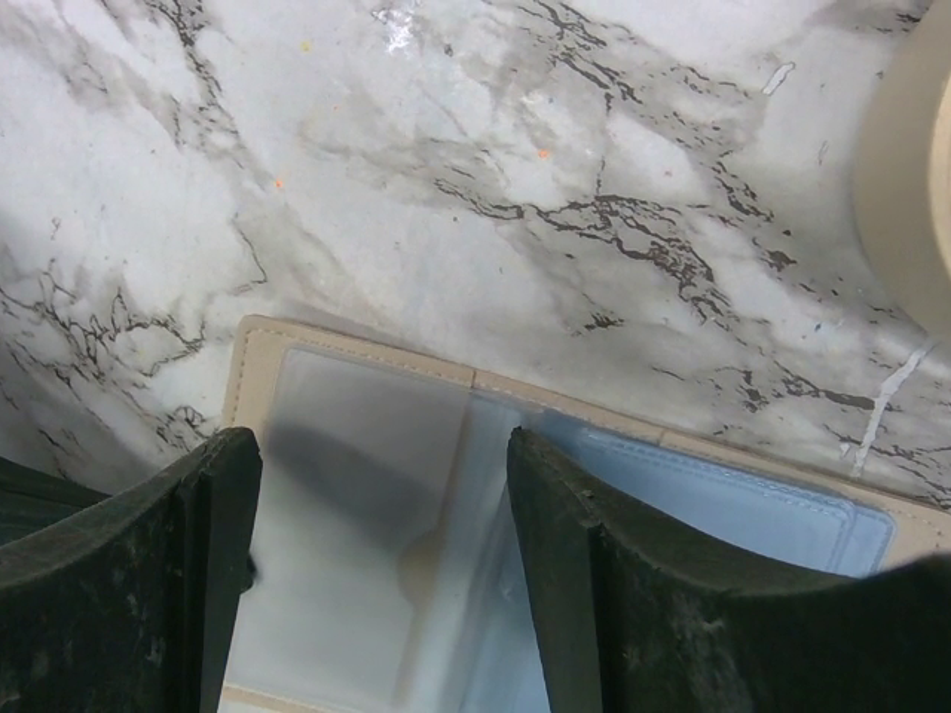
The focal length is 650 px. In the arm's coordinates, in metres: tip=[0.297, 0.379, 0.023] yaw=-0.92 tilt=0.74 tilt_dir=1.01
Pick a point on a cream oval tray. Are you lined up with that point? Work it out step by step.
Cream oval tray: pixel (945, 134)
Where the gripper would land, going straight down: (393, 430)
Gap right in the image ≈ 0.088 m
Gap up in the image ≈ 0.058 m
Image right, in the arm's axes = (cos(yaw), sin(yaw)) = (cos(-0.92), sin(-0.92)) = (0.606, -0.796)
Image up, in the arm's axes = (-sin(yaw), cos(yaw)) = (0.796, 0.606)
Move = gap right · image right + gap up · image up = 0.088 · (0.606, -0.796) + 0.058 · (0.796, 0.606) = (0.099, -0.035) m
Target = tip + move = (0.297, 0.379) + (0.099, -0.035) = (0.396, 0.344) m
Distance to move = √(0.099² + (-0.035)²) = 0.105 m
Lined up (within 0.02 m)? 0.105 ≥ 0.02, so no
